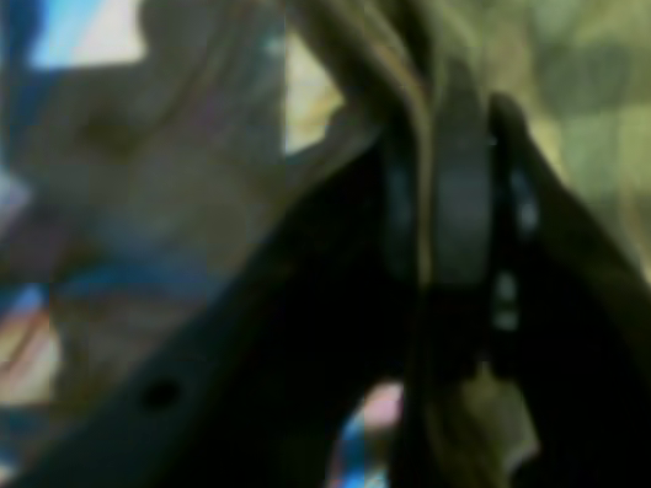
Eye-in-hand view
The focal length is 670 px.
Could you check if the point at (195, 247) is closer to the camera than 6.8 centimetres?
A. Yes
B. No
B. No
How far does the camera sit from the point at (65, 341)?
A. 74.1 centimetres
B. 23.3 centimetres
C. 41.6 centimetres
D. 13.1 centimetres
D. 13.1 centimetres
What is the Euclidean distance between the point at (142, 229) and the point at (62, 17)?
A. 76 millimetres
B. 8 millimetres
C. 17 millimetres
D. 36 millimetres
D. 36 millimetres
